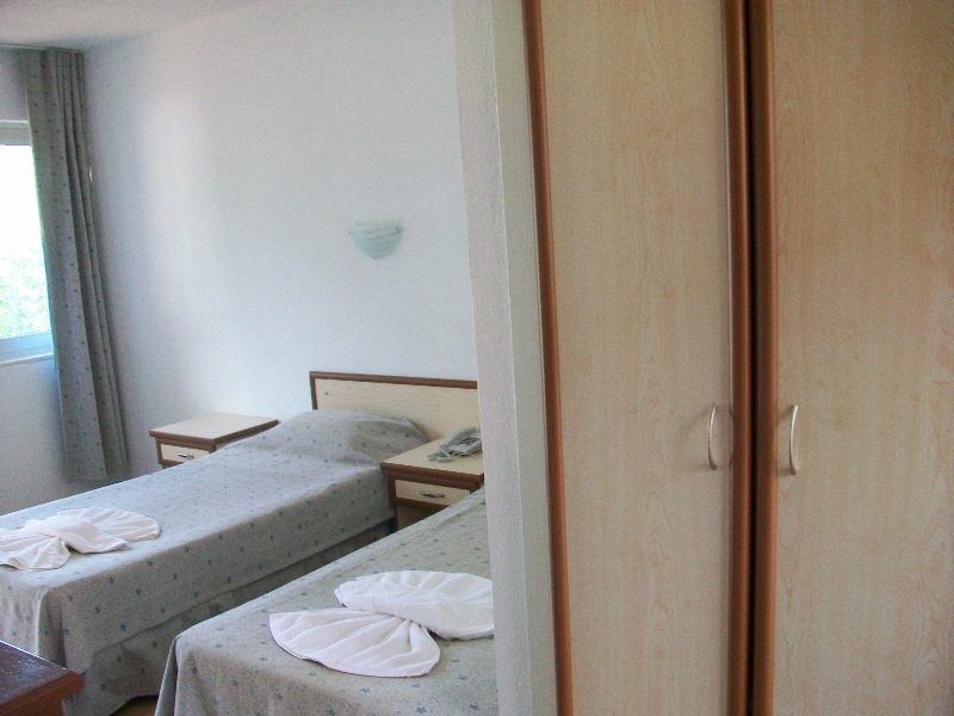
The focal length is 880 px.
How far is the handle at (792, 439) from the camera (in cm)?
134.8
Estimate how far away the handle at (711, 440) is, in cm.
142.1
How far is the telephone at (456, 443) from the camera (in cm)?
368.9
